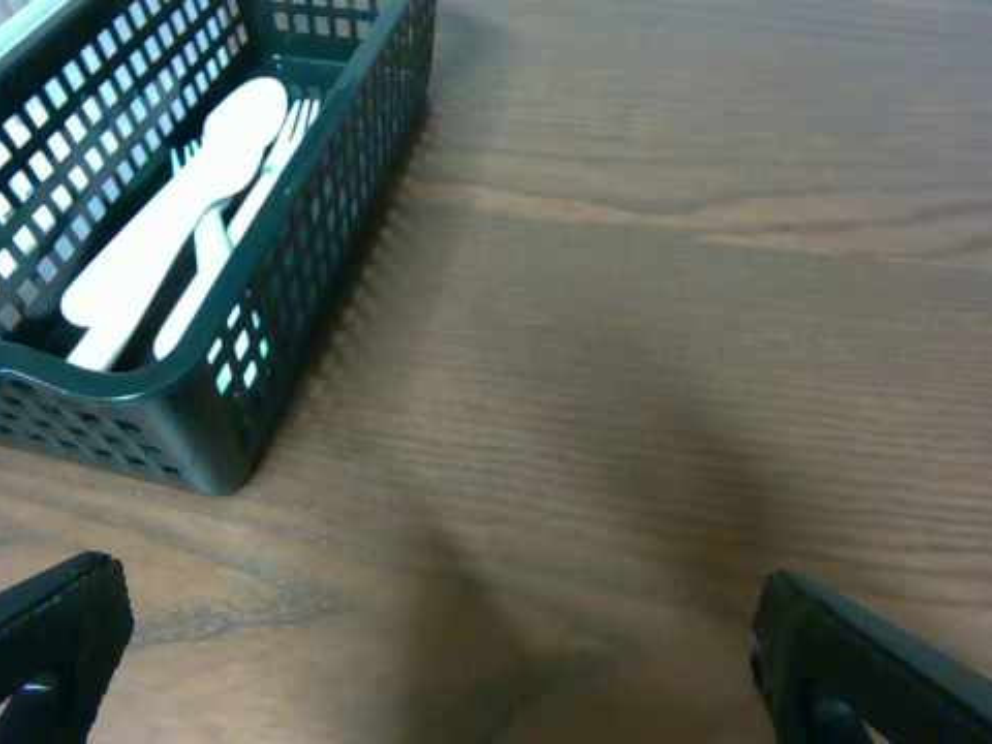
### How should the jaws travel relative to themselves to get to the white utensil at pixel [209, 249] in inches?
3.8 inches left, then 0.0 inches up, then 7.9 inches forward

### Along the gripper frame's vertical axis, how far is the black basket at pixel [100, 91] from where the gripper points in inches?
2.4 inches up

### lateral offset of the black basket from the gripper fingers in inches?
5.5 inches left

### Moving forward 20 inches along where it's aimed, does the hand stay short of the black basket?
Nope

